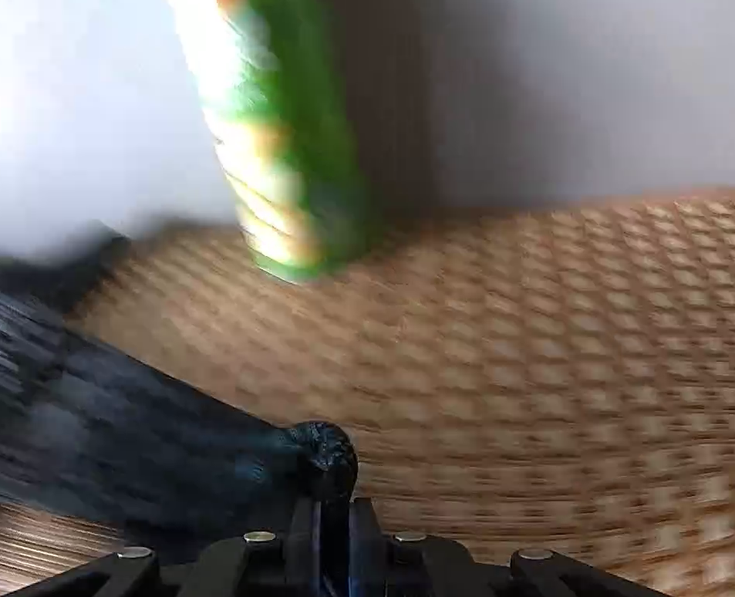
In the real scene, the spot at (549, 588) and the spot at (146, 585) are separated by 6.1 cm, point to point.
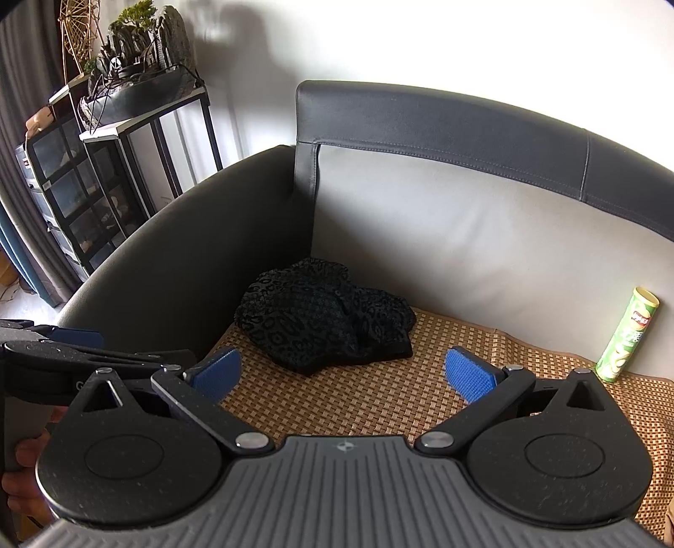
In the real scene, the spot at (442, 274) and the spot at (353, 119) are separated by 38.1 cm, point to point.
